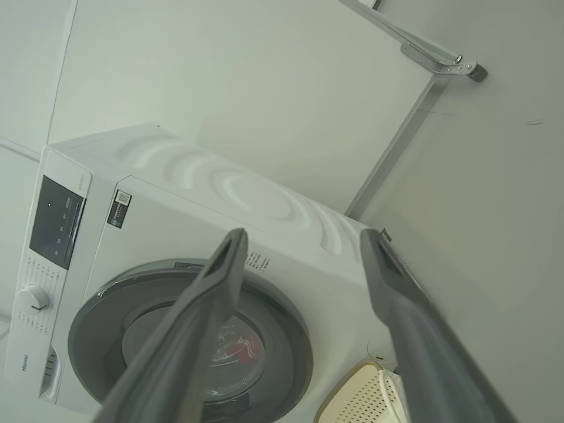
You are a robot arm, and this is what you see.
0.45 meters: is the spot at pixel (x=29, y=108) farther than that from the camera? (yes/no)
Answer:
Yes.
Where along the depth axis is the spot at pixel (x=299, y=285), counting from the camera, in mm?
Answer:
553 millimeters or so.
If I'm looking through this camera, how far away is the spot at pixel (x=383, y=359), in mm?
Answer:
Roughly 627 millimeters.
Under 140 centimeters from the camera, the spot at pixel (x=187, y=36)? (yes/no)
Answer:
Yes.
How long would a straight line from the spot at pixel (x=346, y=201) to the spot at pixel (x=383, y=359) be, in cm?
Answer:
Close to 65.8 centimeters.
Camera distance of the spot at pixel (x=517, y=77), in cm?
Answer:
Estimated at 75.9 centimeters.
